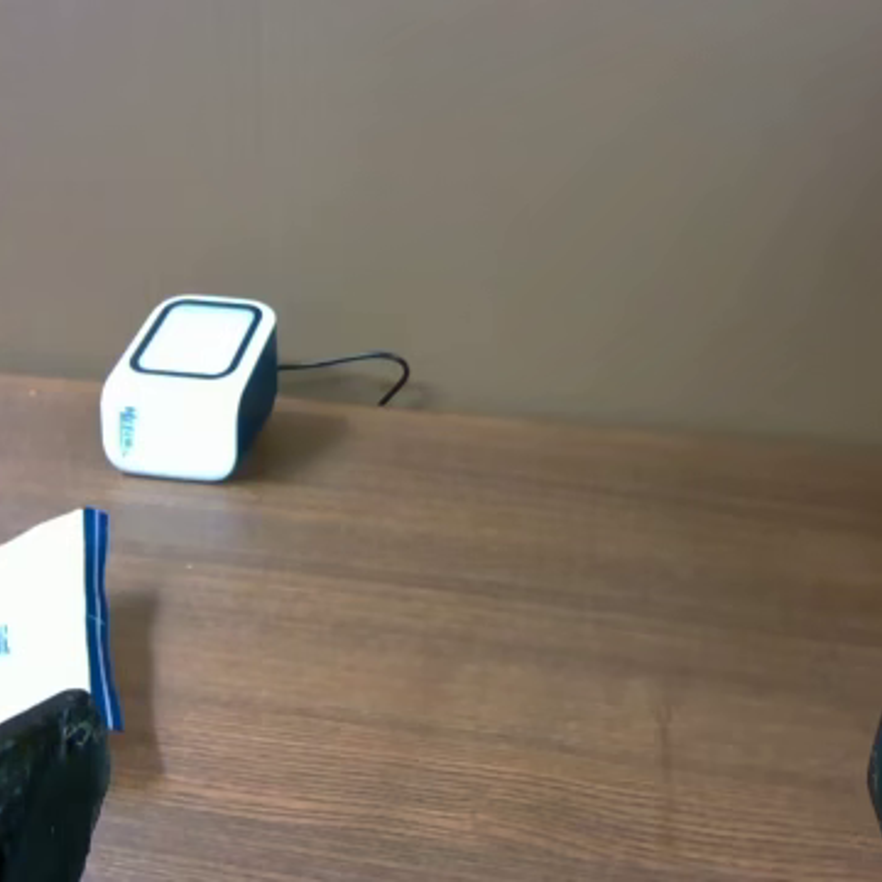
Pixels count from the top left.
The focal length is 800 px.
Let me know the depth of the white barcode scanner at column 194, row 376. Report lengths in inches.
19.8 in.

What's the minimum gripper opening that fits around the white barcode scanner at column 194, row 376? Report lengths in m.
0.107 m.

